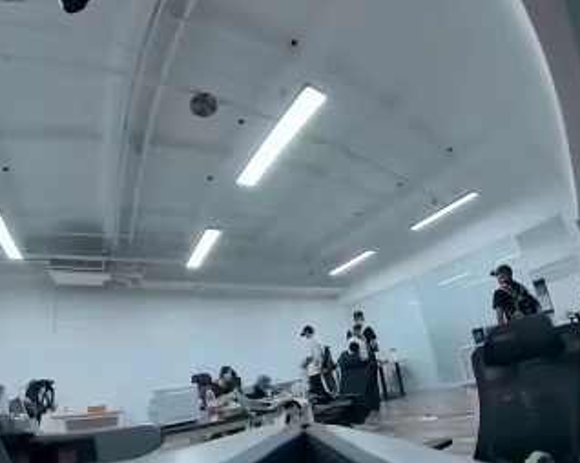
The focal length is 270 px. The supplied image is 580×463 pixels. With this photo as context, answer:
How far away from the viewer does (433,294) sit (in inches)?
193.66

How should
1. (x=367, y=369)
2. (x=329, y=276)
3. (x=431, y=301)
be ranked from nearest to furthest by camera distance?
(x=367, y=369)
(x=431, y=301)
(x=329, y=276)

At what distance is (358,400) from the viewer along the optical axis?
2.329 meters

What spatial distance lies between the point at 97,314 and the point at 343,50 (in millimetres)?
5102

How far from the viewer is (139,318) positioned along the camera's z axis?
4373mm

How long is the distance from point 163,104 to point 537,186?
18.550ft

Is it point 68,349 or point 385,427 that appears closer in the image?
point 385,427

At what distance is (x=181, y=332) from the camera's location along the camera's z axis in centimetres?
457.5

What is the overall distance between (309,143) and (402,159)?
5.169ft

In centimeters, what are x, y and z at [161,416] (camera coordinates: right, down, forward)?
(-85.1, 114.1, 142.9)

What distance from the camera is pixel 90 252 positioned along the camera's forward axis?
3904 mm

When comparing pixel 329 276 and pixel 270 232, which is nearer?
pixel 270 232

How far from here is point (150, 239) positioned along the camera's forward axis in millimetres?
4644

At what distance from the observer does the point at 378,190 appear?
483.8 centimetres

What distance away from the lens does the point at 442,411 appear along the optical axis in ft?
9.321

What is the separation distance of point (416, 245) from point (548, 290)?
110.70 inches

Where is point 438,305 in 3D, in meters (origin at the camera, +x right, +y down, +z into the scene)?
(2.882, 1.344, 4.773)

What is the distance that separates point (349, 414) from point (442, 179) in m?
4.234

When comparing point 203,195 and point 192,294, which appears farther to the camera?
point 192,294

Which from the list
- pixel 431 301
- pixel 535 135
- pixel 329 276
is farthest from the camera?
pixel 329 276

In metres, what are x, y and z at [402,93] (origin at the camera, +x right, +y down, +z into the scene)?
(1.280, -1.665, 3.071)

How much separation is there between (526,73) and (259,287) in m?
5.427

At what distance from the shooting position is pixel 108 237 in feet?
12.868
